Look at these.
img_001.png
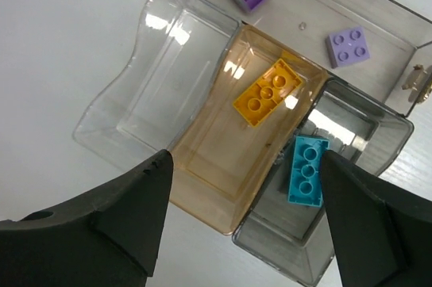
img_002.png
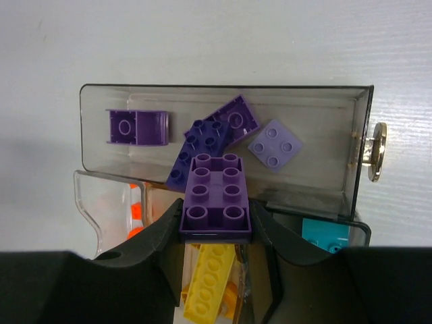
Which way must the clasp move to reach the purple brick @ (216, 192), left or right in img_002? left
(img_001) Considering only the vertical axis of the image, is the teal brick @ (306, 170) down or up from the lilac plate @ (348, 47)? down
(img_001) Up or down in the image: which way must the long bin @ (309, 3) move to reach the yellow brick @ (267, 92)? down
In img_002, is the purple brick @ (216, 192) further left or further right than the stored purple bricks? right
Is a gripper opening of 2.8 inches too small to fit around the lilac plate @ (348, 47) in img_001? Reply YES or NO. NO
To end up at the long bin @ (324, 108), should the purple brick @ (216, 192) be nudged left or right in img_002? right
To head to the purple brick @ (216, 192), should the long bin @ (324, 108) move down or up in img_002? down
